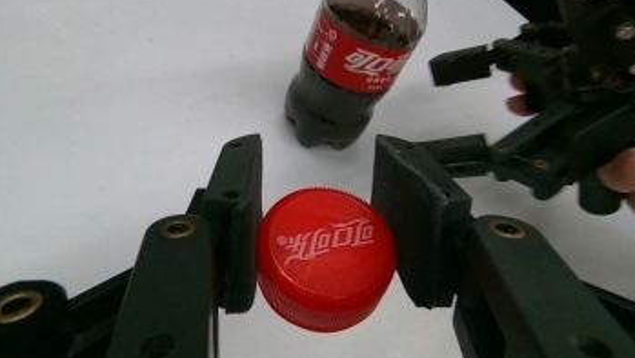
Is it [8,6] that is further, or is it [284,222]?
[8,6]

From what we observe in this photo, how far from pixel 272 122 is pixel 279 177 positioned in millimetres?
48

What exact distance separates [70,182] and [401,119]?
0.813 feet

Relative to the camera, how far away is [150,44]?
0.285 meters

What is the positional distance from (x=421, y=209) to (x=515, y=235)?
1.9 cm

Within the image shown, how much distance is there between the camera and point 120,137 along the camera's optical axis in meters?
0.236

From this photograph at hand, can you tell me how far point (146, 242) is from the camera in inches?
2.64

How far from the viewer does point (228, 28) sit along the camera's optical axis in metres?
0.326

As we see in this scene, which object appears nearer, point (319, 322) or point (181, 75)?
point (319, 322)

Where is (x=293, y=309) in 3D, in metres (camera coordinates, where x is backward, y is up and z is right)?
(-0.083, -0.027, -0.005)

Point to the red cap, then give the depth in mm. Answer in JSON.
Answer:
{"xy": [324, 258], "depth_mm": 86}

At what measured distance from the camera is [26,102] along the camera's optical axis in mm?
226

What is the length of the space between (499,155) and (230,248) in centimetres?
17.2

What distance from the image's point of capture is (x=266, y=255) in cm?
8.6

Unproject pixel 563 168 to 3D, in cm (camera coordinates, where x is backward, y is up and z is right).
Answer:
(-20.6, 0.6, 12.3)

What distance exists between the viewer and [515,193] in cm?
33.3

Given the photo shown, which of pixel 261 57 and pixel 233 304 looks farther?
pixel 261 57

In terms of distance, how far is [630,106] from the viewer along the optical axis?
0.201m
